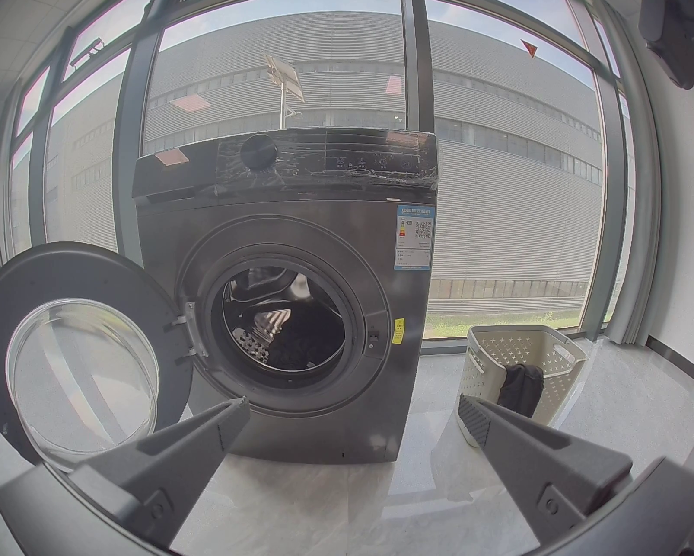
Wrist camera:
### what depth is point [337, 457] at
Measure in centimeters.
53.3cm

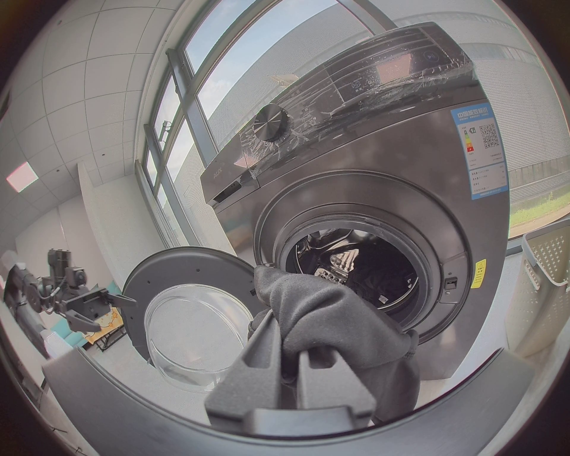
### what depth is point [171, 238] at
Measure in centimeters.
298.9cm

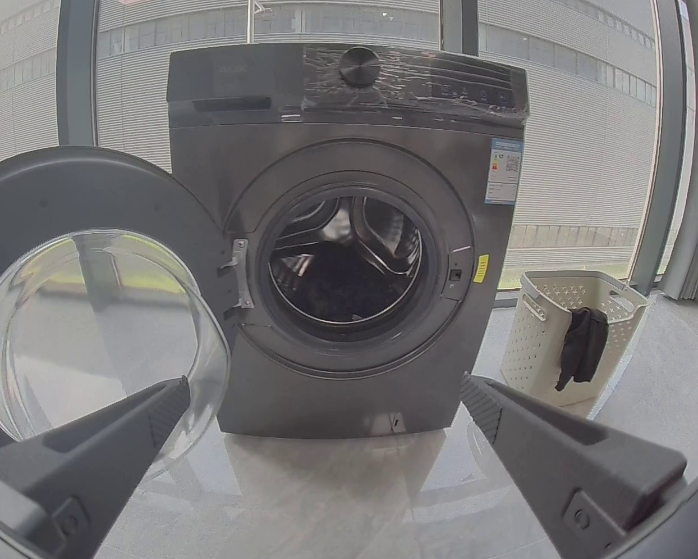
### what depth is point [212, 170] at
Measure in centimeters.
39.9cm

